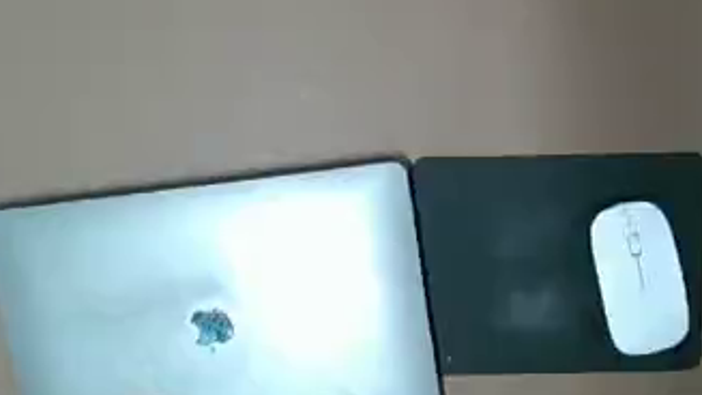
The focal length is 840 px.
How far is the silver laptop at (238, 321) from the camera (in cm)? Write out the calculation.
Physical size: about 30.4 cm
Opposite edges: (9, 349), (425, 299)
Size in the image = sqrt((425 - 9)^2 + (349 - 299)^2) = 419 px
Depth = focal length * physical size / size in the image = 840 * 30.4 / 419 = 60.9 cm
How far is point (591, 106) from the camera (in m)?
0.581
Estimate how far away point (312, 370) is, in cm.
60.3
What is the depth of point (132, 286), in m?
0.590
